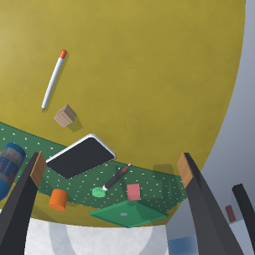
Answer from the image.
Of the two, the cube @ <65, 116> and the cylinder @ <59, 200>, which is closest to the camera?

That would be the cube.

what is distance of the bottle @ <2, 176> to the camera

It's 210 mm away.

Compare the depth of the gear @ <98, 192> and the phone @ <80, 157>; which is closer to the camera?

The phone is nearer the lens.

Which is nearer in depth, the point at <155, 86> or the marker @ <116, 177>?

Should be the point at <155, 86>.

